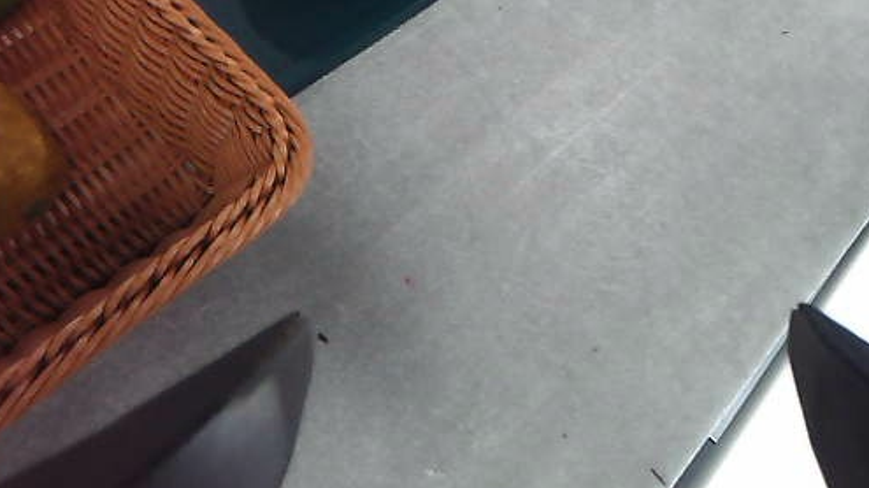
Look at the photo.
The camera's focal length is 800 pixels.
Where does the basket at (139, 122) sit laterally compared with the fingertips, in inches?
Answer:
With respect to the gripper tips, the lateral displacement of the basket at (139, 122) is 7.2 in to the left.
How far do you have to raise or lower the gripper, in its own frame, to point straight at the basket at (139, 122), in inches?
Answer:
The up/down offset of the basket at (139, 122) from the tool axis, in the end effector's frame, is 1.7 in down.
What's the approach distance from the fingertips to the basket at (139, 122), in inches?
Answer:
The forward offset of the basket at (139, 122) from the gripper's fingertips along the gripper's axis is 8.9 in.
